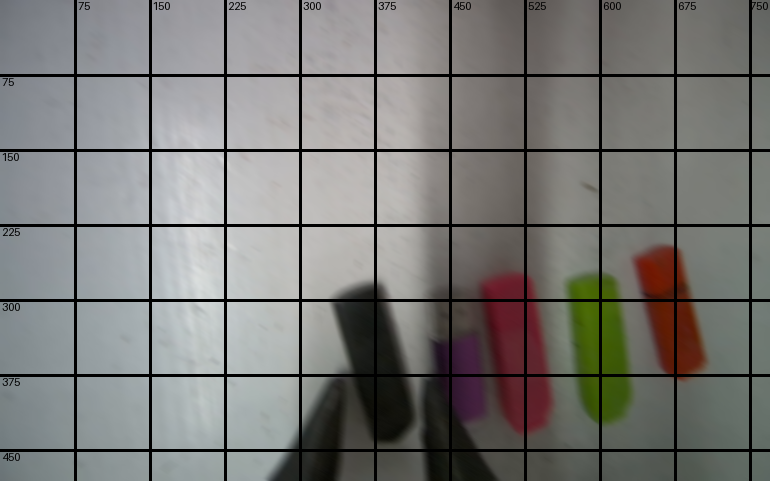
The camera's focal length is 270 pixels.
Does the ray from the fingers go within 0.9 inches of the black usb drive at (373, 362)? Yes
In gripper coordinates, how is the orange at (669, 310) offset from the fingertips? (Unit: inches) You'd move 4.9 inches to the right, 0.3 inches up and 1.2 inches forward.
